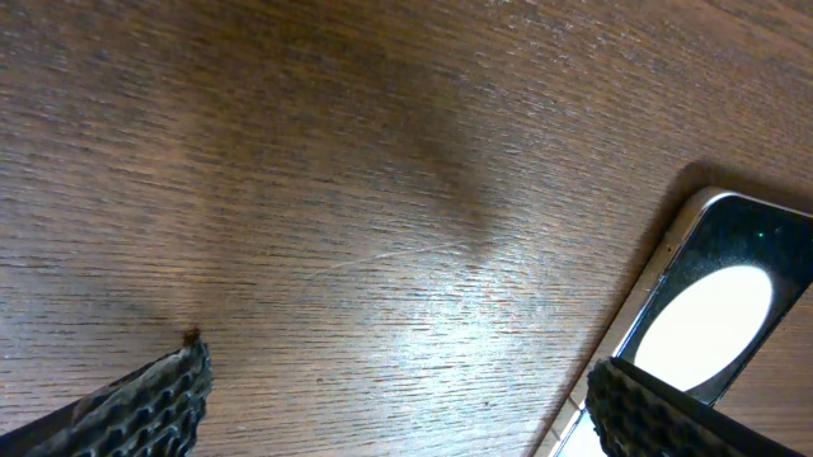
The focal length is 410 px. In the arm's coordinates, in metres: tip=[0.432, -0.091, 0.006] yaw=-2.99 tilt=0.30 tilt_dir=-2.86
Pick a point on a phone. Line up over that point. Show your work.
Phone: pixel (727, 277)
Going straight down, the gripper lands at: (384, 328)
Gap right in the picture ≈ 0.115 m
Gap up in the picture ≈ 0.001 m
Picture right, in the arm's axes = (cos(yaw), sin(yaw)) = (cos(-2.99), sin(-2.99)) = (-0.989, -0.151)
Picture up, in the arm's axes = (-sin(yaw), cos(yaw)) = (0.151, -0.989)
Move = gap right · picture right + gap up · picture up = 0.115 · (-0.989, -0.151) + 0.001 · (0.151, -0.989) = (-0.114, -0.018) m
Target = tip + move = (0.432, -0.091) + (-0.114, -0.018) = (0.318, -0.109) m
Length of the move = √((-0.114)² + (-0.018)²) = 0.115 m
Lined up before moving (within 0.02 m)? 0.115 ≥ 0.02, so no
